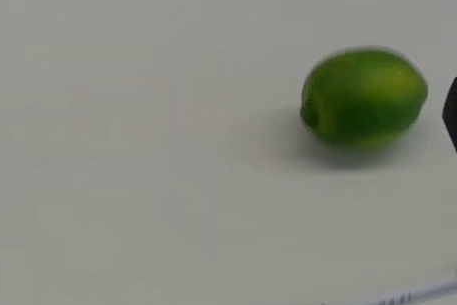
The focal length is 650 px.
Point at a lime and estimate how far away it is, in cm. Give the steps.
Position in the image: (364, 98)
Opposite edges: (302, 97), (426, 97)
Apparent size = 426 − 302 = 124 px
Physical size ≈ 7.9 cm
Depth = focal length × physical size / apparent size = 650 × 7.9 / 124 = 41.4 cm
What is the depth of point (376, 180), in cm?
42.7
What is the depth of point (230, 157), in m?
0.446
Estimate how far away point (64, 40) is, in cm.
54.4
